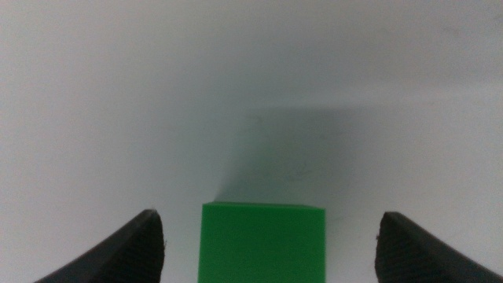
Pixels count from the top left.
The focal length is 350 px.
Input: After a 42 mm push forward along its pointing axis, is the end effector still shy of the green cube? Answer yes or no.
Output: no
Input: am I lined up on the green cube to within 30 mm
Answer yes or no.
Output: yes
